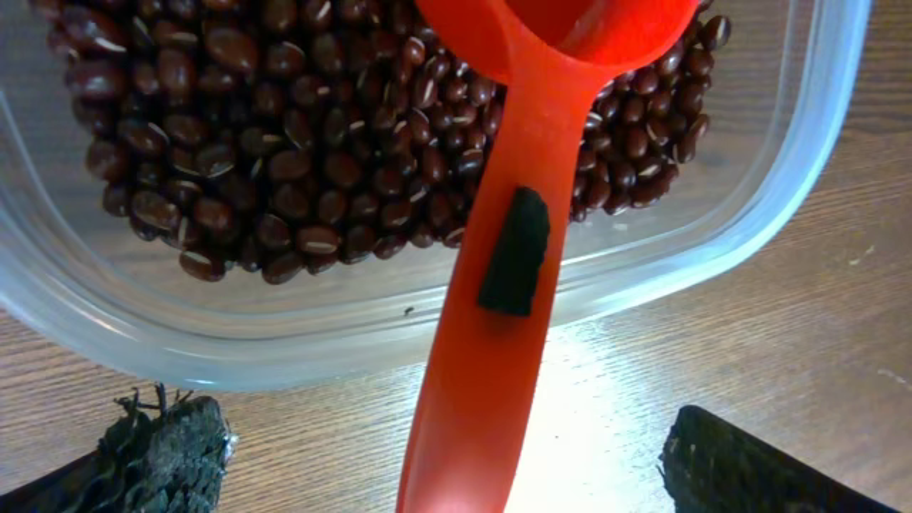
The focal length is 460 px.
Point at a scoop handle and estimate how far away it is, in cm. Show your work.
Position in the image: (486, 354)
Edges: (451, 279), (552, 303)
Apparent size = sqrt((552 - 451)^2 + (303 - 279)^2) = 104 px
Real size: about 1.6 cm
Depth = focal length * real size / apparent size = 460 * 1.6 / 104 = 7.1 cm
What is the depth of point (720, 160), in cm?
11.3
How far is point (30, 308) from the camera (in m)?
0.059
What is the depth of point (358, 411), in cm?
16.4
